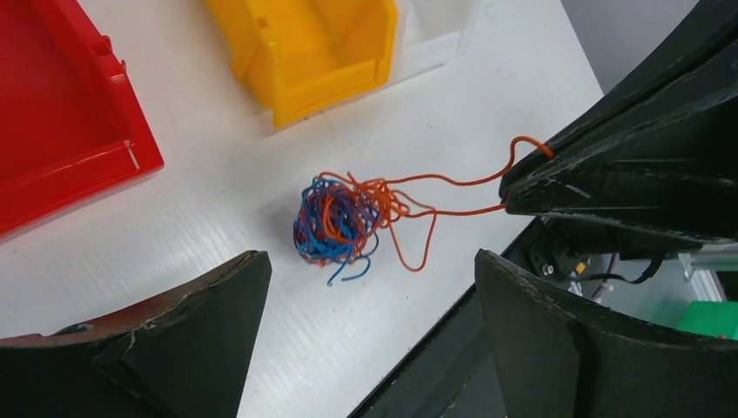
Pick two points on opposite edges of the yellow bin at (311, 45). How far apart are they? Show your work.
Real span: about 13.0 cm
Edge pixels: (232, 63), (391, 63)
Span in the image = 391 - 232 = 159 px
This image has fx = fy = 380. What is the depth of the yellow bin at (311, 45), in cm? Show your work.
Depth = focal length * real span / span in the image = 380 * 13.0 / 159 = 31.1 cm
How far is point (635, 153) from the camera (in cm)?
12.8
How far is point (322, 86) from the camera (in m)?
0.295
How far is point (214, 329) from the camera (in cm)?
10.1
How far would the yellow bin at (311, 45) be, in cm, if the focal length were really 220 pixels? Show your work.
Depth = focal length * real span / span in the image = 220 * 13.0 / 159 = 18.0 cm
